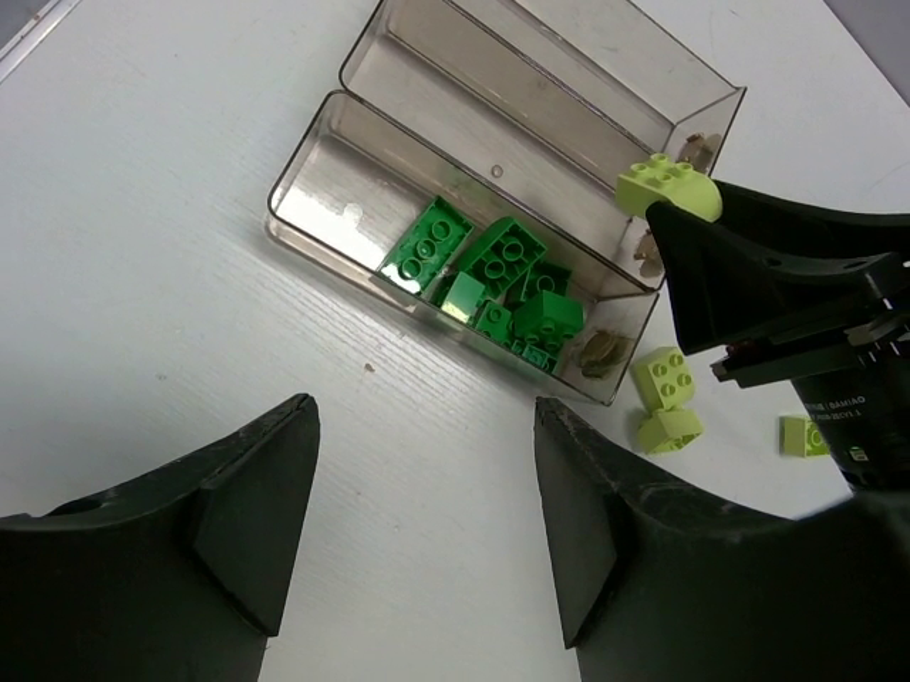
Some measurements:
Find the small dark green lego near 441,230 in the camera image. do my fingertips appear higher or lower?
Lower

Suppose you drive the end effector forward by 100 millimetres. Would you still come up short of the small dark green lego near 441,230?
Yep

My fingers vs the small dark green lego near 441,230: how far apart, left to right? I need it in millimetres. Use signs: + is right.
2

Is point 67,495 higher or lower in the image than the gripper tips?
Lower

